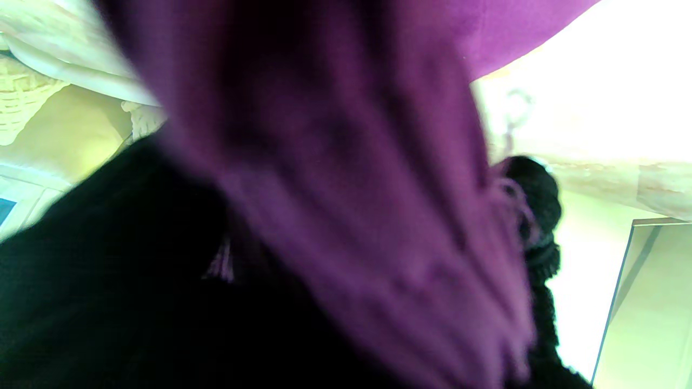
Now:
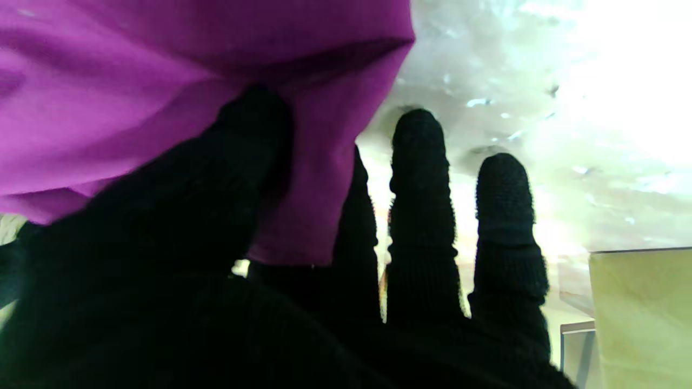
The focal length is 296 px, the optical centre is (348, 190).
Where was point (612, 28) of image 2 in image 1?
out of view
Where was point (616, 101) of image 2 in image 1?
out of view
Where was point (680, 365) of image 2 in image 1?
out of view
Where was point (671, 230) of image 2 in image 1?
out of view
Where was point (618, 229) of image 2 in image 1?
out of view
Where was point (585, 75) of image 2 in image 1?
out of view
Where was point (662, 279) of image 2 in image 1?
out of view
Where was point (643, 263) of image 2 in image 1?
out of view
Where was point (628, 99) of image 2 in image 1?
out of view
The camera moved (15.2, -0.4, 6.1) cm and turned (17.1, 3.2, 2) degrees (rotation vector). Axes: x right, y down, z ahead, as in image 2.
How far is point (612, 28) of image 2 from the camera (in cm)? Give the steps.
In image 1: out of view, so can't triangulate
Depth by eye ~ 6.4 cm
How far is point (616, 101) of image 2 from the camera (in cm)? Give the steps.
In image 1: out of view, so can't triangulate
Depth by eye ~ 8.1 cm
